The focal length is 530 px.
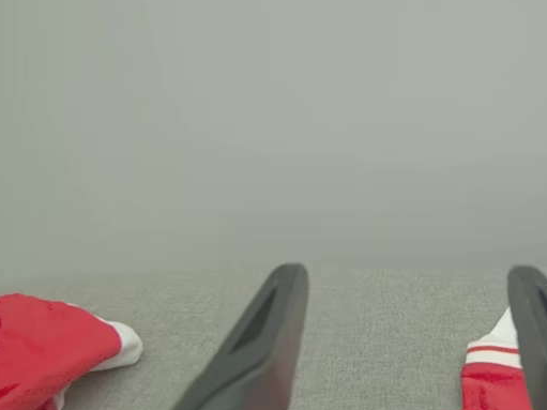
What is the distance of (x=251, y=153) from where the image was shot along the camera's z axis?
0.723m

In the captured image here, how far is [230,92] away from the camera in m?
0.698

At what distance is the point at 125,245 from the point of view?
0.826 metres

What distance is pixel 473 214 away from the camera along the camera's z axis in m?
0.673

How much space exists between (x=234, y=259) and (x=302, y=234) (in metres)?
0.108

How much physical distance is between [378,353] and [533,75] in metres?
0.448

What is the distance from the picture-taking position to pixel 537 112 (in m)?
0.602

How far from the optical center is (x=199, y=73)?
27.55 inches

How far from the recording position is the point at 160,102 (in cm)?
72.6

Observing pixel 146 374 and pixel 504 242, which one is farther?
pixel 504 242

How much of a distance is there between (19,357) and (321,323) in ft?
0.543

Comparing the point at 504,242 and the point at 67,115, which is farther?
the point at 67,115

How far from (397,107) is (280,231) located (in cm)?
23.9

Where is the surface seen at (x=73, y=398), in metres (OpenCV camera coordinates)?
(-0.108, 0.108, 0.319)

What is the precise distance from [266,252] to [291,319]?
0.685 meters

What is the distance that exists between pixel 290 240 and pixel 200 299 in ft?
1.161

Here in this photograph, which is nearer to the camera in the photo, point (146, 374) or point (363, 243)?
point (146, 374)

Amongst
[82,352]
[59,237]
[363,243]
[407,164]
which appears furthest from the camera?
[59,237]

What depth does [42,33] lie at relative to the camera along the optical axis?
2.397 feet

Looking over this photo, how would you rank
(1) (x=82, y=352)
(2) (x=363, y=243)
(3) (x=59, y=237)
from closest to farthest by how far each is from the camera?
(1) (x=82, y=352) < (2) (x=363, y=243) < (3) (x=59, y=237)

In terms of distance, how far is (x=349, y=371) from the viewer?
298 mm

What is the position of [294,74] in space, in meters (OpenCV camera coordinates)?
(0.028, -0.158, 0.668)

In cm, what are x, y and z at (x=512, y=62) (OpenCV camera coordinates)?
(27.9, -17.4, 59.0)
